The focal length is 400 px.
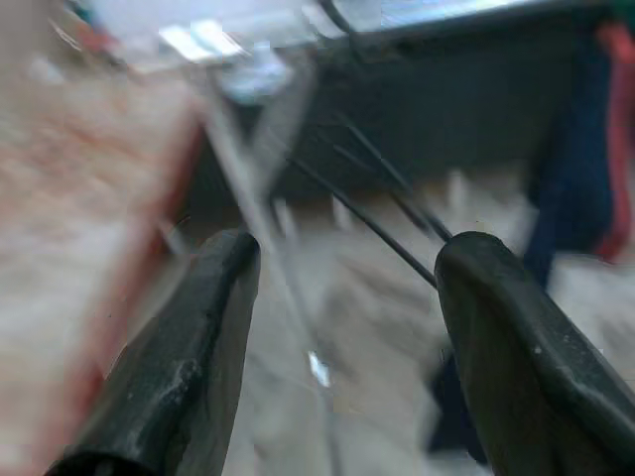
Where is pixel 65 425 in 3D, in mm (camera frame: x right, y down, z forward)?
(-97, 71, 152)

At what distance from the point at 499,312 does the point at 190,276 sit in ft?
0.19

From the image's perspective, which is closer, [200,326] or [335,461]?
[200,326]

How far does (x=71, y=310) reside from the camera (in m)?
0.20

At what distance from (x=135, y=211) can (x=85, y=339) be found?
108 mm

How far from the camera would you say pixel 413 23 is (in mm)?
1022

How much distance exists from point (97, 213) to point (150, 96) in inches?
10.11

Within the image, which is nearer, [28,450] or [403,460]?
[28,450]

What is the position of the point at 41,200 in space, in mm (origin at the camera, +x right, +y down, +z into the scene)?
(-208, -29, 295)

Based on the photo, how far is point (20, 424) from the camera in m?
0.15

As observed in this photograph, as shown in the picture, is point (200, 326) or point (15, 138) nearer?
point (200, 326)

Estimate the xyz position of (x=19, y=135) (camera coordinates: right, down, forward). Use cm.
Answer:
(-31.9, -11.1, 42.0)

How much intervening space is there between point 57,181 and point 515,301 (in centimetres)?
35.2

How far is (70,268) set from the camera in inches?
8.99

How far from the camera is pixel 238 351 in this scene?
82 millimetres

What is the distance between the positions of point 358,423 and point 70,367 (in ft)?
2.63

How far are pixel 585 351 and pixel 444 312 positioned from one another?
0.04 metres

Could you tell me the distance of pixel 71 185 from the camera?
1.014ft

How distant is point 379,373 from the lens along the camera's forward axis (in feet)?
3.15

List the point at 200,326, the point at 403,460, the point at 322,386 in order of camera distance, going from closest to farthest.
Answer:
the point at 200,326
the point at 403,460
the point at 322,386

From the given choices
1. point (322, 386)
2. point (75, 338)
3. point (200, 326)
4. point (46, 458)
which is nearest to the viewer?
point (200, 326)

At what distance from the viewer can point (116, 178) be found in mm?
310

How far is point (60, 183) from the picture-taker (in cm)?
31.3
